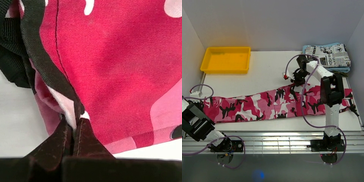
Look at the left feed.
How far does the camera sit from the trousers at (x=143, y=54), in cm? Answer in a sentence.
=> That's 16.3 centimeters.
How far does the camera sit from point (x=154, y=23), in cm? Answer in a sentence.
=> It's roughly 15.6 centimeters from the lens.
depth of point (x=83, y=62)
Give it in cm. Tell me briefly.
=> About 15.6 centimeters from the camera.
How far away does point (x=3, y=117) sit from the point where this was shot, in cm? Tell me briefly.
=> Depth: 17.9 centimeters.
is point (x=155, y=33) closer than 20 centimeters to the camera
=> yes
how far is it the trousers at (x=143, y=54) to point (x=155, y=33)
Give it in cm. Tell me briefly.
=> Somewhere around 1.7 centimeters.
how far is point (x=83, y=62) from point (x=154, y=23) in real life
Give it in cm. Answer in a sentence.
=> I get 5.9 centimeters.
